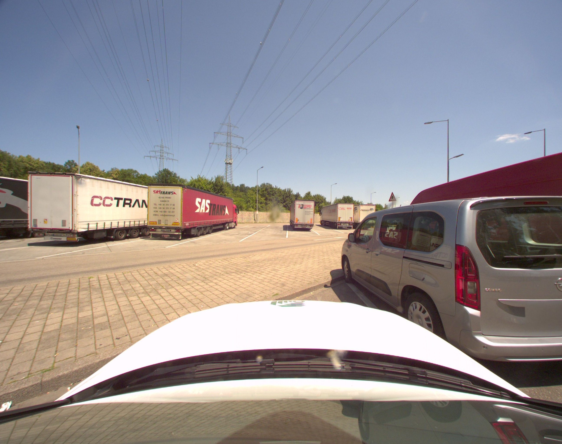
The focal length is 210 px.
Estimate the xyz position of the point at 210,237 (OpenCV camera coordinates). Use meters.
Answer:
(-6.23, 1.42, 17.53)

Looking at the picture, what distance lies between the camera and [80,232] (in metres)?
11.8

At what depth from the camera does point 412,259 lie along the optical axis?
268cm

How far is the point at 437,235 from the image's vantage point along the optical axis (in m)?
2.30

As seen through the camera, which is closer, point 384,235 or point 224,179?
point 384,235

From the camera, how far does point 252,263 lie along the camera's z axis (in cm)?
671

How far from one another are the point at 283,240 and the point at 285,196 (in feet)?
149

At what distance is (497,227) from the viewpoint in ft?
7.41

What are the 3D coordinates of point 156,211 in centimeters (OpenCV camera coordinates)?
(-916, -67, 1501)

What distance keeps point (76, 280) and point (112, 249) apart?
26.1 ft

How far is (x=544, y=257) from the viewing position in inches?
78.4

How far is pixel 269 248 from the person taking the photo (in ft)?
37.0

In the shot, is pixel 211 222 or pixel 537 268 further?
pixel 211 222

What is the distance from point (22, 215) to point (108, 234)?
6.15m

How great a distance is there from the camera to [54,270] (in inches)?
256

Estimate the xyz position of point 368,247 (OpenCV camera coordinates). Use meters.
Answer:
(1.56, 0.50, 3.94)

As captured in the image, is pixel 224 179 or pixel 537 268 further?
pixel 224 179

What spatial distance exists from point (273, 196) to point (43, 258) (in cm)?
4936

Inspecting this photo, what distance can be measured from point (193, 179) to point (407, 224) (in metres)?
46.5

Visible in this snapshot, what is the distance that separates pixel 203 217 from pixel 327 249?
12914mm

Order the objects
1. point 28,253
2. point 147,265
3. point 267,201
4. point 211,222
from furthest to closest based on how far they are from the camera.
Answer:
point 267,201
point 211,222
point 28,253
point 147,265

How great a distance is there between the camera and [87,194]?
1210 cm

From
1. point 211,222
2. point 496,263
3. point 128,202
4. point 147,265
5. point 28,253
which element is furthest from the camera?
point 211,222
